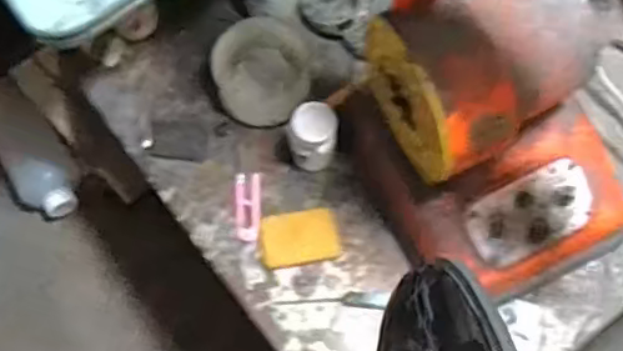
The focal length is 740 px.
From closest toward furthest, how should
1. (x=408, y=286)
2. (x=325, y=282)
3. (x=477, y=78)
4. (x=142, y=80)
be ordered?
(x=408, y=286)
(x=477, y=78)
(x=325, y=282)
(x=142, y=80)

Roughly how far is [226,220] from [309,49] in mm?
193

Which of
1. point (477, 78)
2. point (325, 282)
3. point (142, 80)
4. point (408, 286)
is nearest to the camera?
point (408, 286)

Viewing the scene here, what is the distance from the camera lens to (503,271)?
0.63 m

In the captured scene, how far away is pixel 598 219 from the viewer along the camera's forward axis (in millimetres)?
634

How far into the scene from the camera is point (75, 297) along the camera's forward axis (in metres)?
1.07

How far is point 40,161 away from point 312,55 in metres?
0.49

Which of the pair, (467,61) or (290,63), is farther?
(290,63)

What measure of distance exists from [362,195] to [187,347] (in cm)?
46.6

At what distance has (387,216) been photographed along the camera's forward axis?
0.71 meters

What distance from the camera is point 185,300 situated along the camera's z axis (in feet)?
3.50

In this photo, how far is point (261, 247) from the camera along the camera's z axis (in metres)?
0.69

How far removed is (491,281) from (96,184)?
656mm

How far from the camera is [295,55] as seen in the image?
74.7cm

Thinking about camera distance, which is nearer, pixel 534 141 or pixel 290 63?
pixel 534 141

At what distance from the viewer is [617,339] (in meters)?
0.99

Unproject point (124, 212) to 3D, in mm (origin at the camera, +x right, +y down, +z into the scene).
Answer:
(-271, 55, 1082)

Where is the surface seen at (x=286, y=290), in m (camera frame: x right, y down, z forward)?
(-0.023, 0.107, 0.688)

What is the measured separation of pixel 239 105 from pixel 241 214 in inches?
4.30

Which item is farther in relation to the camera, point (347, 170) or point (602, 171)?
point (347, 170)

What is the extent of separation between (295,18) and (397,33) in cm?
25.3

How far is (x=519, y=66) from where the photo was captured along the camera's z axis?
521mm

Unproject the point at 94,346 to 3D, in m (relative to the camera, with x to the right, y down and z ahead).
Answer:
(-0.308, 0.243, 1.057)
